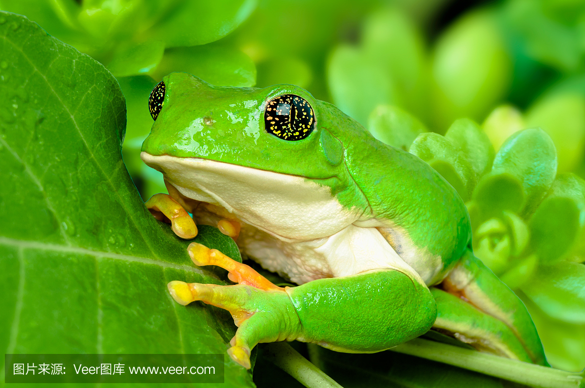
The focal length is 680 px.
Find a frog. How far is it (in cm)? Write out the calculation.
Position in the image: (321, 227)
Opposite edges: (149, 107), (547, 364)
Size in pixels = √((547 − 149)² + (364 − 107)²) = 474 px
Real size ≈ 7.0 cm
Distance = focal length × real size ÷ size in pixels = 680 × 7.0 ÷ 474 = 10.0 cm
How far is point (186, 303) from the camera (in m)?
0.087
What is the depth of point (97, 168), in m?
0.089
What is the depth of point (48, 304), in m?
0.075
